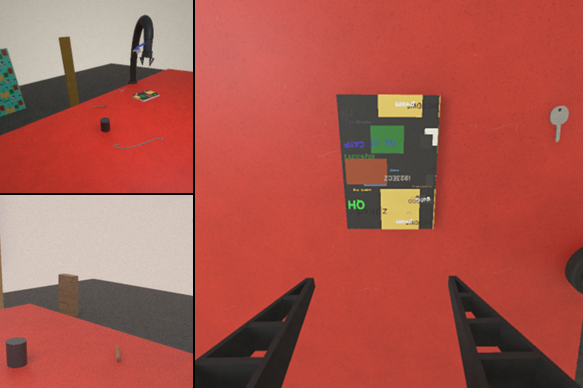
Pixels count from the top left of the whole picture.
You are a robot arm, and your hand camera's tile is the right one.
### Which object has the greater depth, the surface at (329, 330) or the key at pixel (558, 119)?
the surface at (329, 330)

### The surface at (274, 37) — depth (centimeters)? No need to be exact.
about 30 cm

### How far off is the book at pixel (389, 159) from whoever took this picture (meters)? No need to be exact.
about 0.33 m

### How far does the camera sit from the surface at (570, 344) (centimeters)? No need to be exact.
about 46 cm

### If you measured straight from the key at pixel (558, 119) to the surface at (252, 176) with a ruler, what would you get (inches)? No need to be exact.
about 16 in

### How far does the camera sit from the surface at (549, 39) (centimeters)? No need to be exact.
about 29 cm

